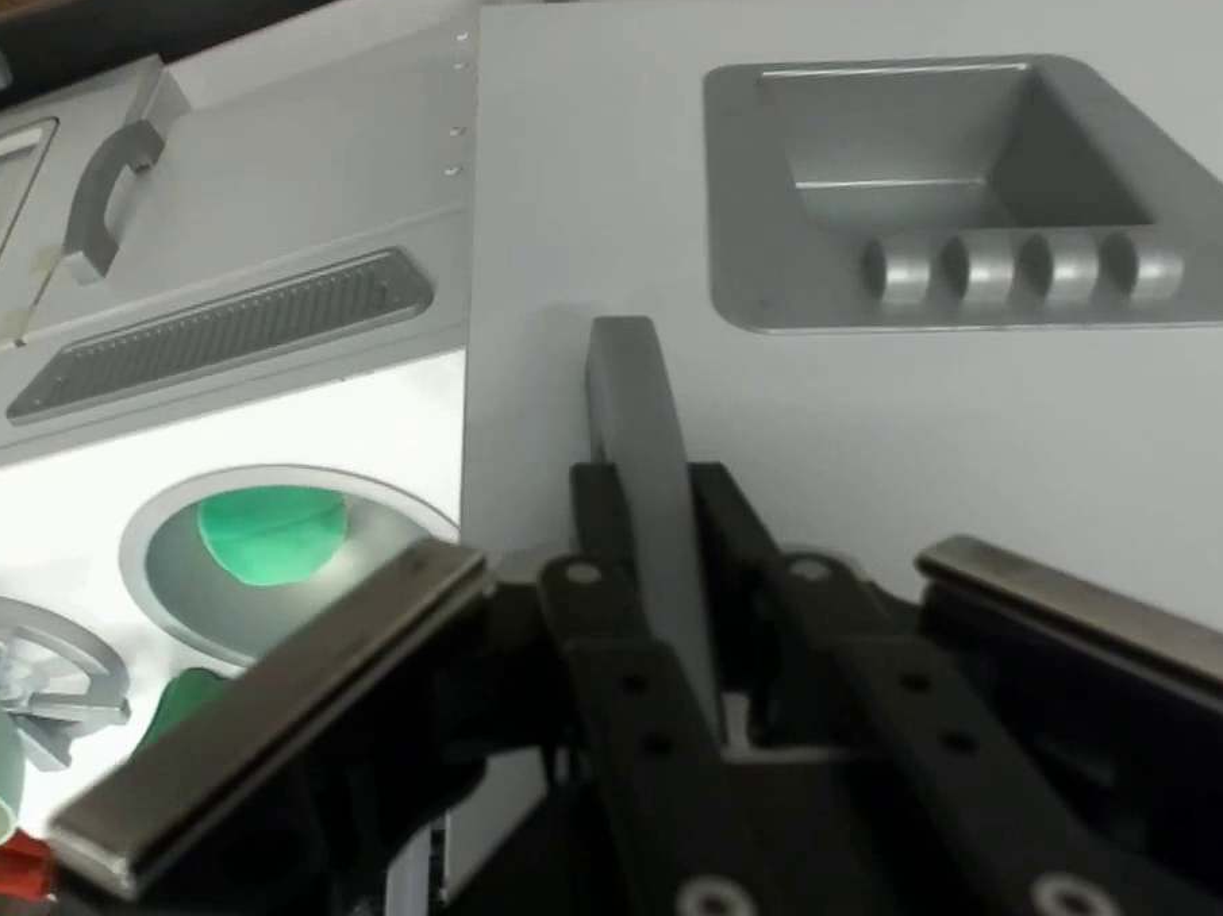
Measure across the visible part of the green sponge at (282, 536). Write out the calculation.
Physical span ≈ 6.2 cm
Opposite edges: (202, 536), (345, 536)
Apparent span = 345 − 202 = 143 px
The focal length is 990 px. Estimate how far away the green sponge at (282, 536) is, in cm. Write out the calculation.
Distance from the camera = focal length × physical span / apparent span = 990 × 6.2 / 143 = 42.9 cm
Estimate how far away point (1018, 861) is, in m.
0.072
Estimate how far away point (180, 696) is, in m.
0.484
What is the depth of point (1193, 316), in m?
0.193
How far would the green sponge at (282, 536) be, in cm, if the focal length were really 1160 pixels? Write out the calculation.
Distance from the camera = focal length × physical span / apparent span = 1160 × 6.2 / 143 = 50.3 cm
